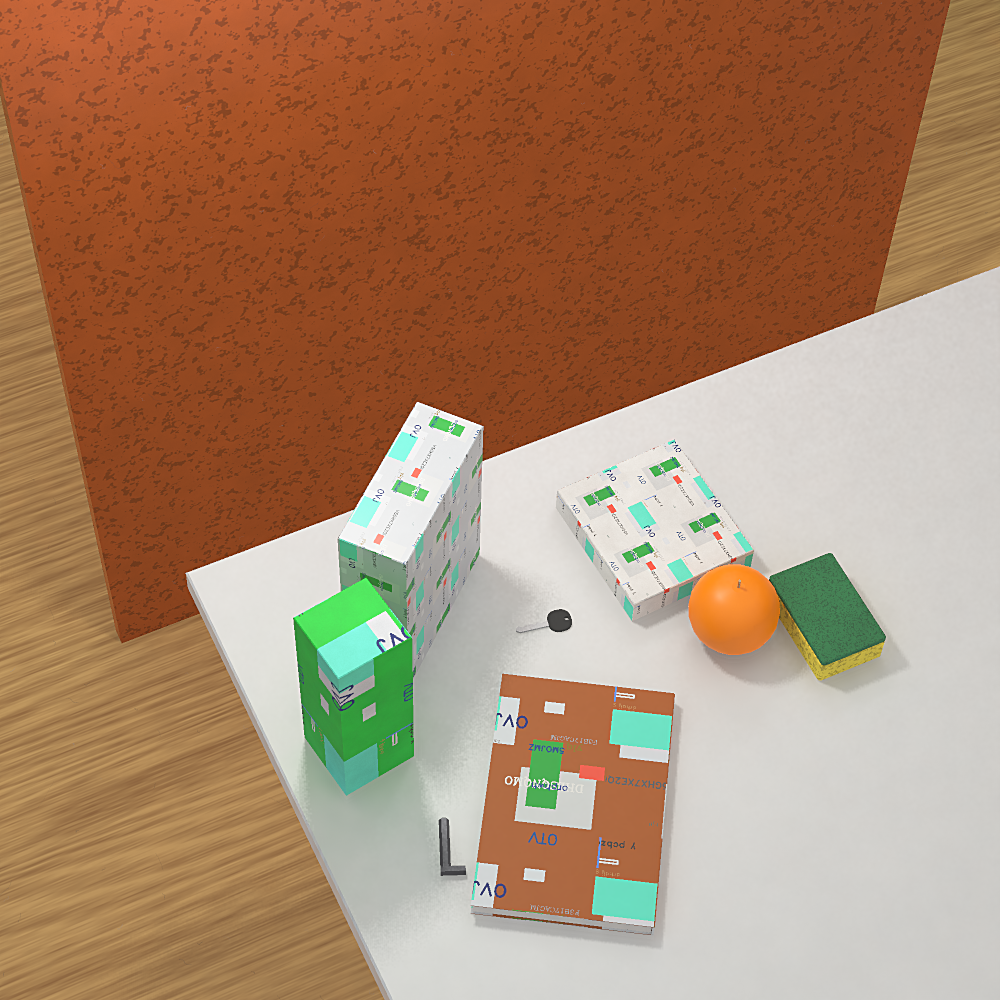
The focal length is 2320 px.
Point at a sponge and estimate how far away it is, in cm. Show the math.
Position in the image: (826, 617)
Edge pixels: (795, 566), (856, 665)
Span in pixels = √((856 - 795)² + (665 - 566)²) = 116 px
Real span ≈ 10.6 cm
Distance = focal length × real span / span in pixels = 2320 × 10.6 / 116 = 212.0 cm
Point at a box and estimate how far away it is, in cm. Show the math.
Position in the image: (652, 528)
Edge pixels: (596, 566), (710, 490)
Span in pixels = √((710 - 596)² + (566 - 490)²) = 137 px
Real span ≈ 13.2 cm
Distance = focal length × real span / span in pixels = 2320 × 13.2 / 137 = 223.5 cm
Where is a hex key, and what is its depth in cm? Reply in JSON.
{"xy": [445, 851], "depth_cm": 197.0}
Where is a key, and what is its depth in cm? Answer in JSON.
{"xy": [552, 622], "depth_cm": 210.8}
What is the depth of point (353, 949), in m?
2.599
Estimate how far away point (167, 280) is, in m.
2.339
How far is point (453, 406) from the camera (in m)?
2.744
